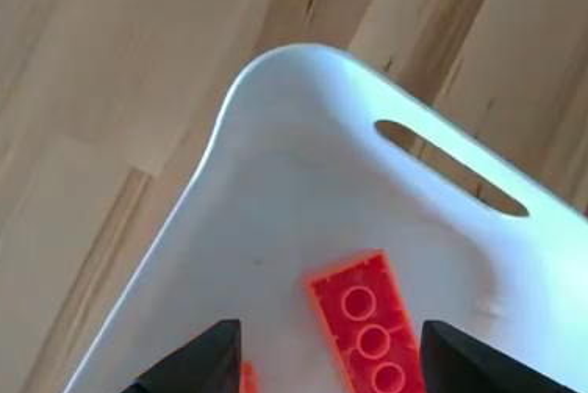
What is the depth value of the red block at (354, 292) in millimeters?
193mm
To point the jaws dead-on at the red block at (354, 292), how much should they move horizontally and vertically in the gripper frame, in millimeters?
right by 13mm / down by 22mm
